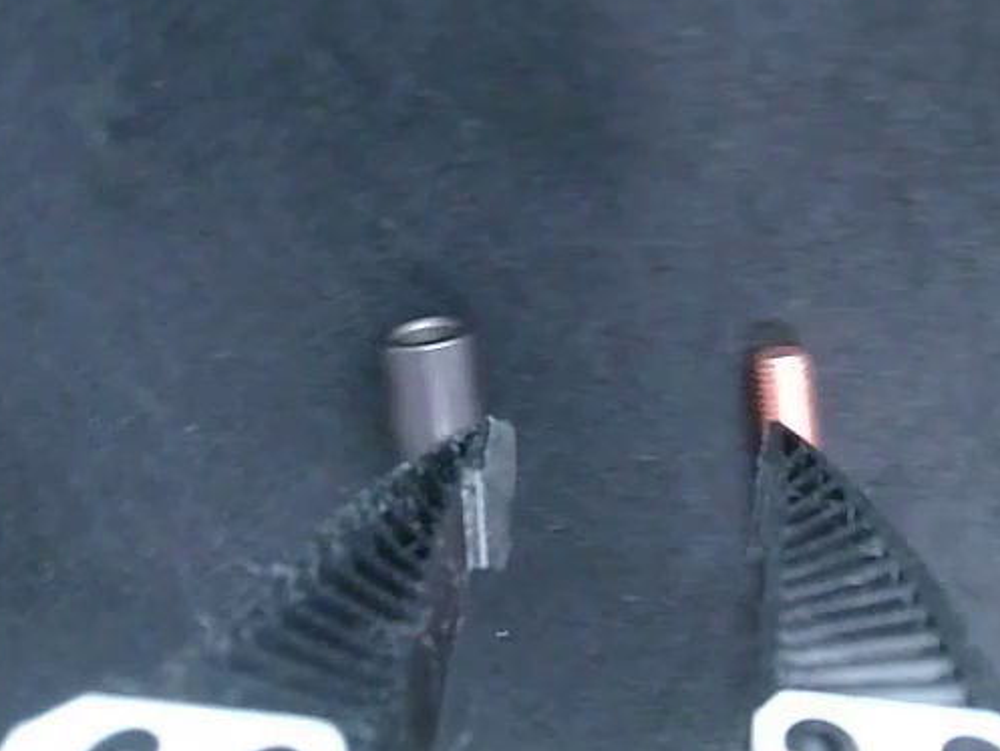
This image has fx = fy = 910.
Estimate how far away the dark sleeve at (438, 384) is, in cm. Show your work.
Physical size ≈ 1.8 cm
Edge pixels: (387, 392), (477, 379)
Size in the image = √((477 - 387)² + (392 - 379)²) = 91 px
Depth = focal length × physical size / size in the image = 910 × 1.8 / 91 = 18.0 cm
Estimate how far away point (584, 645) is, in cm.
20.3
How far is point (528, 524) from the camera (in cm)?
19.5
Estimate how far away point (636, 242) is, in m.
0.173
